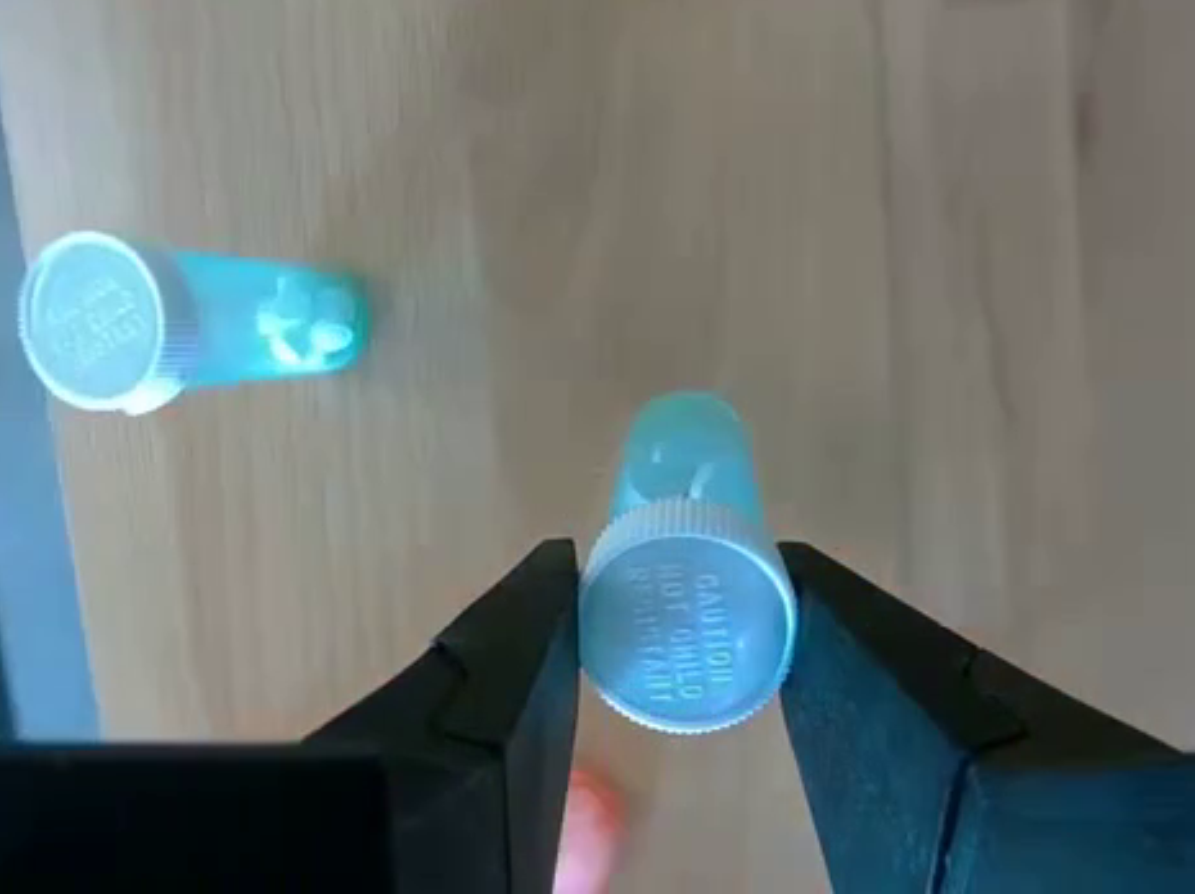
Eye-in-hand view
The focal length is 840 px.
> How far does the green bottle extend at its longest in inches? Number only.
2.4
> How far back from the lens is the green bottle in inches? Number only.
4.8
